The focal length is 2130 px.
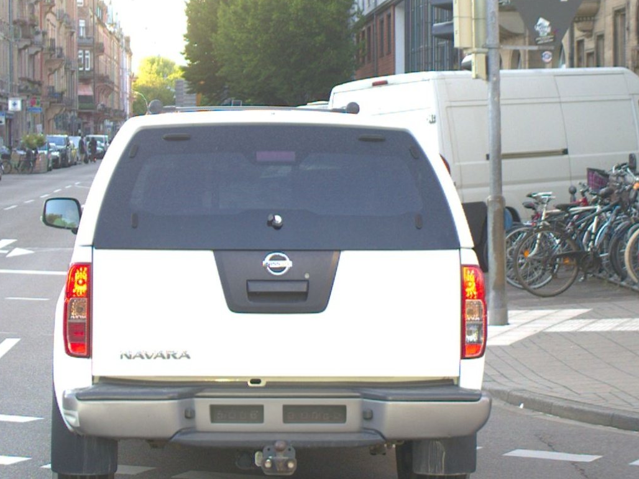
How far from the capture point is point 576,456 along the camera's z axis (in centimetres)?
1119

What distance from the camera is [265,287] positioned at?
8294mm

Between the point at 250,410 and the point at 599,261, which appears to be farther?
the point at 599,261

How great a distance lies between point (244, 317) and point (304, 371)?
0.31 m

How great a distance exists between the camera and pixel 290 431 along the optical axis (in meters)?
8.39

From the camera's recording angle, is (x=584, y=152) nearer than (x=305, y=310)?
No

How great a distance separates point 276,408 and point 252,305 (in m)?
0.43

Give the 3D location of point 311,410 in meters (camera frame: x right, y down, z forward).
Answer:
(-0.03, 0.66, 8.31)

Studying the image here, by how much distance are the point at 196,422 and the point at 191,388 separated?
0.15 meters

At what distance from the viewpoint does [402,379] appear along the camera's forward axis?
840 cm

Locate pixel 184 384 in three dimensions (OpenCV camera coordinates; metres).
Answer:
(-0.52, 0.56, 8.28)

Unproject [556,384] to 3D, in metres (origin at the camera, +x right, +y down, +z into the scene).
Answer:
(1.61, 0.98, 14.55)

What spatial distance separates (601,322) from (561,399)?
4.76 meters

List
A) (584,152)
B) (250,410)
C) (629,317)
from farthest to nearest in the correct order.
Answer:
(584,152), (629,317), (250,410)

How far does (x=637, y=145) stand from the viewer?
27.5m

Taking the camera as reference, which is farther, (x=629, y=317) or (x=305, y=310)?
(x=629, y=317)

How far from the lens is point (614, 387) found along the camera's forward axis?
1418 centimetres

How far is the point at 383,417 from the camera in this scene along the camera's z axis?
8309 mm

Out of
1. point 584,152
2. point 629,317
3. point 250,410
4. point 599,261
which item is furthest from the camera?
point 584,152

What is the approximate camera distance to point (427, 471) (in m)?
9.77

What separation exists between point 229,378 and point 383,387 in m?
0.61

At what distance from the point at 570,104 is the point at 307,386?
18767mm

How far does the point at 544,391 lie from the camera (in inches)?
556
